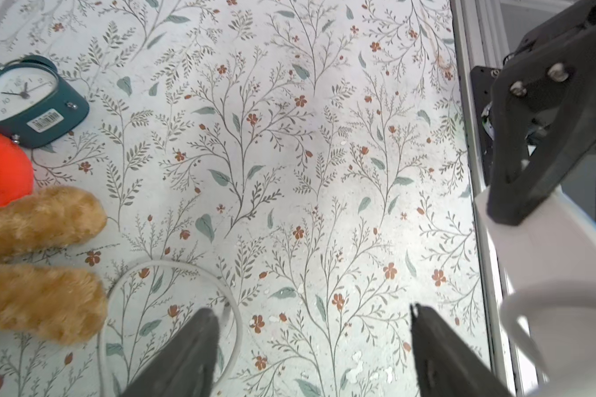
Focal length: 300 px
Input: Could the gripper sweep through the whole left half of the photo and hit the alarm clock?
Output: yes
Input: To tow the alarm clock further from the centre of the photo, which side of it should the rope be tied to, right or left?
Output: left
